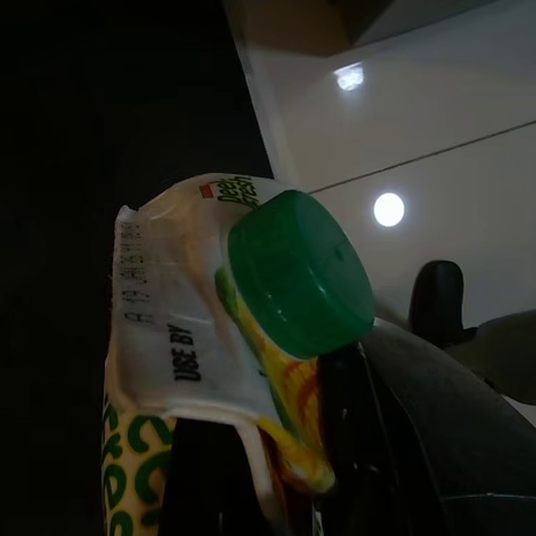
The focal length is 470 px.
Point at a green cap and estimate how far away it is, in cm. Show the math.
Pixel: (301, 279)
Endpoints: (259, 209), (340, 344)
Size in the image = √((340 - 259)² + (344 - 209)²) = 157 px
Physical size ≈ 2.5 cm
Depth = focal length · physical size / size in the image = 470 · 2.5 / 157 = 7.5 cm
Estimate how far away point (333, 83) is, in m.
0.624
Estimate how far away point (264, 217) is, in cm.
7.5
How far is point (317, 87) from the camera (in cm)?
62.2
